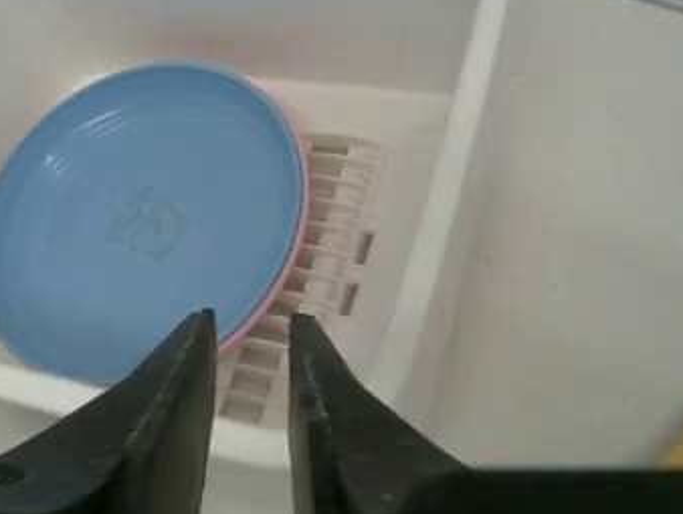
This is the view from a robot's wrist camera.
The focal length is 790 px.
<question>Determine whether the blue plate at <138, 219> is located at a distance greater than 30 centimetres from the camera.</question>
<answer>Yes</answer>
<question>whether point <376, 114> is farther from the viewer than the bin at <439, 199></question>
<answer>Yes</answer>
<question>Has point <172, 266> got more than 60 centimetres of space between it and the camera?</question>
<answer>No</answer>
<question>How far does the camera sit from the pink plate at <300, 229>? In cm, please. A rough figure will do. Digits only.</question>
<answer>41</answer>
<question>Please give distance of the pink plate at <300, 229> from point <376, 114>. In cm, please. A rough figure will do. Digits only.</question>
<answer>11</answer>
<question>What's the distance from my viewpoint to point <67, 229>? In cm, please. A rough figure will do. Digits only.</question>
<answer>46</answer>
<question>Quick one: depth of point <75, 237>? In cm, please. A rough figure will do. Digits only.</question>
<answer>46</answer>
